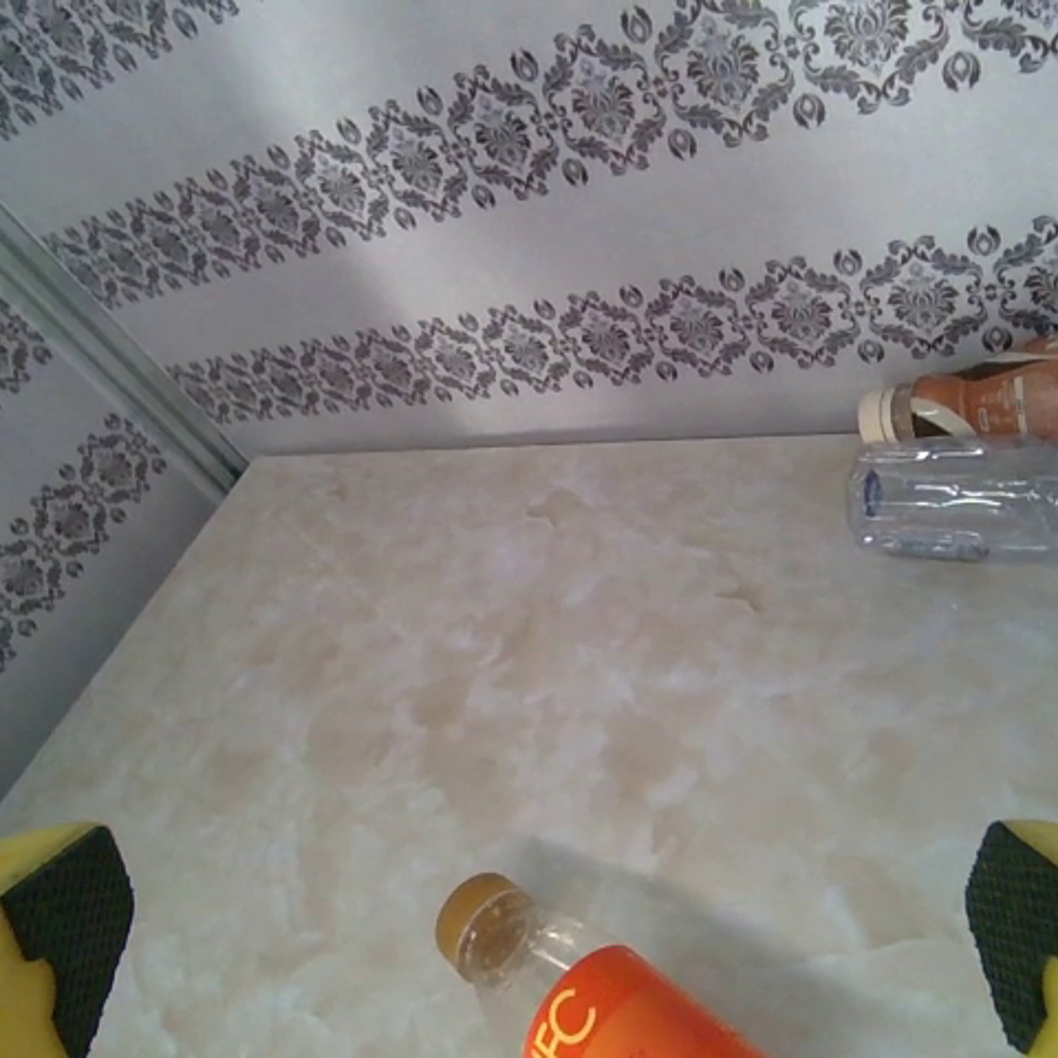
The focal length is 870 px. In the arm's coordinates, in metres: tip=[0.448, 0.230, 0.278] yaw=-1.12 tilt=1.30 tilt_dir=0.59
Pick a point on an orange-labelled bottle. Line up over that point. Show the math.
Orange-labelled bottle: pixel (563, 992)
Going straight down, the gripper lands: below the image
Error right in the image: about -0.097 m
Error up in the image: about 0.065 m
Image right, in the arm's axes = (cos(yaw), sin(yaw)) = (cos(-1.12), sin(-1.12)) = (0.436, -0.900)
Image up, in the arm's axes = (-sin(yaw), cos(yaw)) = (0.900, 0.436)
Move = error right * image right + error up * image up = -0.097 * (0.436, -0.900) + 0.065 * (0.900, 0.436) = (0.016, 0.116) m
Target = tip + move = (0.448, 0.230) + (0.016, 0.116) = (0.464, 0.346) m
Distance to move = sqrt(0.016^2 + 0.116^2) = 0.117 m
Lined up to begin with (within 0.02 m)? 0.117 >= 0.02, so no
